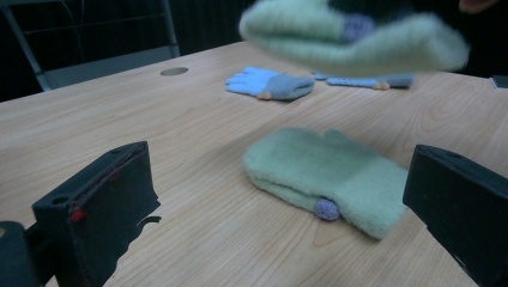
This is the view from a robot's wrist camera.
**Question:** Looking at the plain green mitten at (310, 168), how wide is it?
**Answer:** 10.4 centimetres

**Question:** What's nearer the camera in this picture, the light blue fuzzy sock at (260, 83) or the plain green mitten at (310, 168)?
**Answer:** the plain green mitten

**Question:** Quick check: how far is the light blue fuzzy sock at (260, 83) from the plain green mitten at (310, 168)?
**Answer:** 20.4 centimetres

